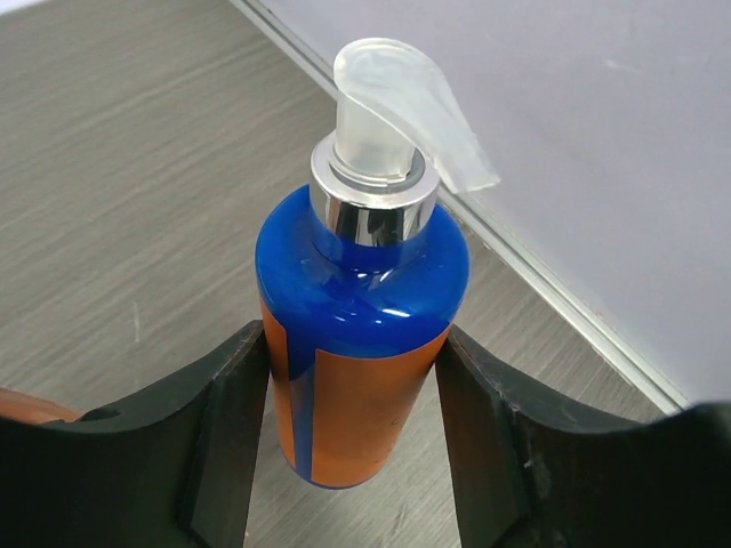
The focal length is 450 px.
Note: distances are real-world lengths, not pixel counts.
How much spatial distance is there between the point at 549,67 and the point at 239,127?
0.239m

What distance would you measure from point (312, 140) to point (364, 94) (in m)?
0.309

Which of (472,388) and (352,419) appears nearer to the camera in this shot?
(472,388)

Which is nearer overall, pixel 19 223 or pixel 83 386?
pixel 83 386

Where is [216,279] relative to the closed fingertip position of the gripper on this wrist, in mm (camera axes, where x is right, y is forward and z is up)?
(-97, 162, 18)

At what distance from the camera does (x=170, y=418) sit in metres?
0.072

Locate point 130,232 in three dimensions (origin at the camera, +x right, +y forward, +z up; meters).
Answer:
(-0.162, 0.317, 0.033)

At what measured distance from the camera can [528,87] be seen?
1.037 feet

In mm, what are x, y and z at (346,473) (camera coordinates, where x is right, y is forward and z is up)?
(-5, 164, -71)

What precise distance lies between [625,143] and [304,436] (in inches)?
10.84

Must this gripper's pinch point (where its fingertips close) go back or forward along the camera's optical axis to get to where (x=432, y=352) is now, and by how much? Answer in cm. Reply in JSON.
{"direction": "back", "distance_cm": 3.4}

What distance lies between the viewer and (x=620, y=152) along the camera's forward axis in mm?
294

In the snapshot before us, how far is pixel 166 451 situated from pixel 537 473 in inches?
2.18

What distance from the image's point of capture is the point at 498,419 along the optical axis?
0.081 metres

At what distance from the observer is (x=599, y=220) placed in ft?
1.104

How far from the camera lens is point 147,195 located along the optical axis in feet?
1.086

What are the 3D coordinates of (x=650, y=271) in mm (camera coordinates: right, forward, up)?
(215, 328, 6)

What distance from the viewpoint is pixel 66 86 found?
363 mm

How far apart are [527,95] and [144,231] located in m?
0.291

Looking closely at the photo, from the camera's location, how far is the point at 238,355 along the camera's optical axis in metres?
0.111

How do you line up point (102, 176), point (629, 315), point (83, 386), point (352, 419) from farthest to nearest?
point (629, 315)
point (102, 176)
point (83, 386)
point (352, 419)

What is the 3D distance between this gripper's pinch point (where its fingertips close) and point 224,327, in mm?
173

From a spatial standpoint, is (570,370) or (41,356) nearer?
(41,356)

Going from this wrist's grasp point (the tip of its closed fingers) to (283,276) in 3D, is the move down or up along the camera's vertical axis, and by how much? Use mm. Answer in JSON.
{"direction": "up", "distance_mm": 18}

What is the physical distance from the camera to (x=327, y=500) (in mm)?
262

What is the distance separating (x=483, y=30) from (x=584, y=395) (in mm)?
267

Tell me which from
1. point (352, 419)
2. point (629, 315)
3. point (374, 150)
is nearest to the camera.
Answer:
point (374, 150)
